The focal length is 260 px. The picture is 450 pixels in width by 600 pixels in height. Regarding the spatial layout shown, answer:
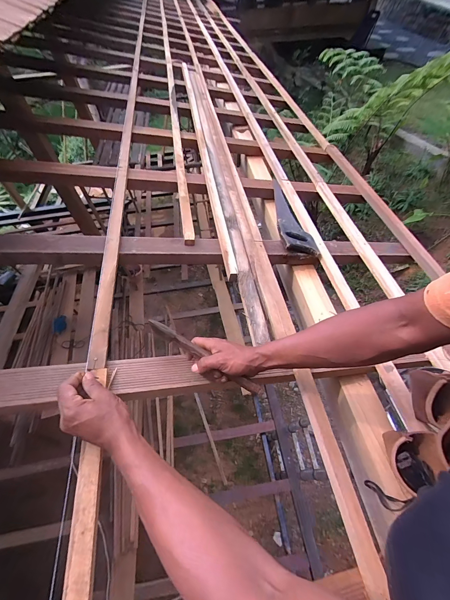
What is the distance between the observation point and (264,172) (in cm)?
127.0

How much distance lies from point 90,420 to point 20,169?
2.805ft

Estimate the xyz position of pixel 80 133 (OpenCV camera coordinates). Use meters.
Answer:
(-0.615, -0.711, 1.116)

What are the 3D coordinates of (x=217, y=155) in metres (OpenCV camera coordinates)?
(-0.030, -0.574, 1.037)

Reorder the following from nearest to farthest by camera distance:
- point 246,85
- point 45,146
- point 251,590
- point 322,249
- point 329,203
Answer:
point 251,590
point 322,249
point 329,203
point 246,85
point 45,146

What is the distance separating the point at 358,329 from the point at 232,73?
2226 mm

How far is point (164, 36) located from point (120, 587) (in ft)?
13.435

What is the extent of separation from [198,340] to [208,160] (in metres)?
0.750

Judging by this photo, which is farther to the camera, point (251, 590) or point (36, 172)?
point (36, 172)

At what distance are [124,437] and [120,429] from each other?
0.041ft

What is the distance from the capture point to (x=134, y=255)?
69.4 cm

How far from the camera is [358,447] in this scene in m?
0.566

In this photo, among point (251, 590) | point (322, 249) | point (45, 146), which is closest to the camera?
point (251, 590)

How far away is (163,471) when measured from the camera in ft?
1.100

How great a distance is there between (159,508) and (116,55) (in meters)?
2.182

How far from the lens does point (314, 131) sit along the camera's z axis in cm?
138.7

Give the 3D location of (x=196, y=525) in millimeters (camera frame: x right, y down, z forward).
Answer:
(-30, 238, 276)

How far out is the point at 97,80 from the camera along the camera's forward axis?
1.544 m

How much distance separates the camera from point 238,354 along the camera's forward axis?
47.3 cm

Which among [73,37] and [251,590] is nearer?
[251,590]

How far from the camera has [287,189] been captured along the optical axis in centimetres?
101.5

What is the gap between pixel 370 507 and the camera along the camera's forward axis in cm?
57.4

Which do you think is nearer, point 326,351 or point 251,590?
point 251,590
